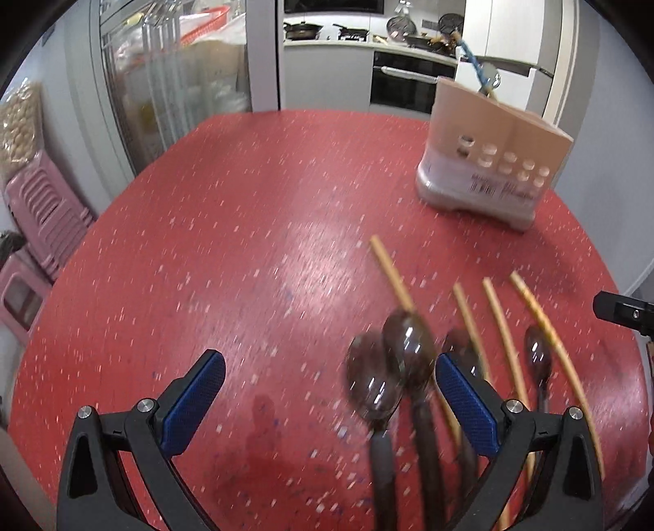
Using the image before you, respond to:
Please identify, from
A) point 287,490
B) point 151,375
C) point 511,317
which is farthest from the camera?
point 511,317

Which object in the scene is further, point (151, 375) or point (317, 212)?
point (317, 212)

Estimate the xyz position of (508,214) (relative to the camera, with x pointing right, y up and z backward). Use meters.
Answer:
(0.201, 0.073, -0.226)

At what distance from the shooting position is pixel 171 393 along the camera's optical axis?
0.070 meters

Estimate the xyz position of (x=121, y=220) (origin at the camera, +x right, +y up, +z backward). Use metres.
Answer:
(-0.272, 0.077, -0.238)

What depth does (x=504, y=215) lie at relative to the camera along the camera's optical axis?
0.750 ft

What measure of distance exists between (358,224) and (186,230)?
169 mm

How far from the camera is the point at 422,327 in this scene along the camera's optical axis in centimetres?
15.4

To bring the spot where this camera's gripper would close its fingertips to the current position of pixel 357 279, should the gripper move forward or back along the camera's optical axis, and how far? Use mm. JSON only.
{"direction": "forward", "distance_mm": 57}

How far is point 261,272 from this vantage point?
189mm

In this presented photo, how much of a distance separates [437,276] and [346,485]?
164mm

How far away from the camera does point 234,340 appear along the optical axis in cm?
15.4

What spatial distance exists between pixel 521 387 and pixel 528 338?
0.143 ft

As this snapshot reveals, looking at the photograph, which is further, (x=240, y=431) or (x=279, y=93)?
(x=279, y=93)

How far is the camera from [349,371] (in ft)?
0.454

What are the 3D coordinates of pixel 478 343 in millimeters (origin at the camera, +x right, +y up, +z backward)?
(105, -46, -152)

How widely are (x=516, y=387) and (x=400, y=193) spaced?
22.3 centimetres

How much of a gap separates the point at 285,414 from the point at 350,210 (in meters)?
0.186

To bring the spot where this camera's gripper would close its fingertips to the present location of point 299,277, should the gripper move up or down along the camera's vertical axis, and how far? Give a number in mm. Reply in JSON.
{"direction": "up", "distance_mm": 36}

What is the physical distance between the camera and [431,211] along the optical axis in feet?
0.802

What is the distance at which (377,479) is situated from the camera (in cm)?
10.1

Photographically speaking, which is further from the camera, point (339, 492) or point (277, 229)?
point (277, 229)

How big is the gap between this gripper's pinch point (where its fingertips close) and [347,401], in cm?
3.7

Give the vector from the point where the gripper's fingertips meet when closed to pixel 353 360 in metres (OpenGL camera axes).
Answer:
(0.014, -0.013, -0.012)

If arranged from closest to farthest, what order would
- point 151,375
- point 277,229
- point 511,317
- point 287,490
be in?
point 287,490, point 151,375, point 511,317, point 277,229

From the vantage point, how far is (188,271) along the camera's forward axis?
18.8 cm

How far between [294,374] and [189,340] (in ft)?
0.255
